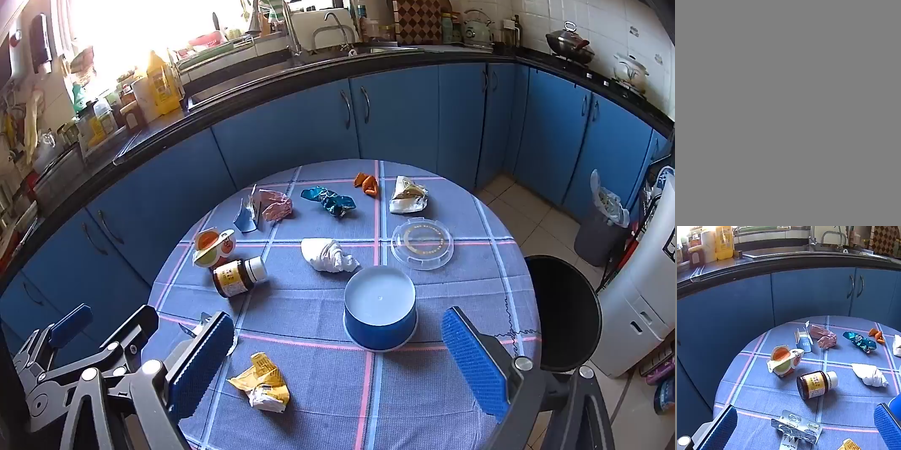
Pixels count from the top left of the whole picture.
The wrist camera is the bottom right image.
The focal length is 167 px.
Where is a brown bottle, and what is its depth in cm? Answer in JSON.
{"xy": [815, 384], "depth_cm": 27.3}
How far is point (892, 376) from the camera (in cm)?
33.9
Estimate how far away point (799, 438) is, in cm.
23.1
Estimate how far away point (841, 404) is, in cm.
28.9
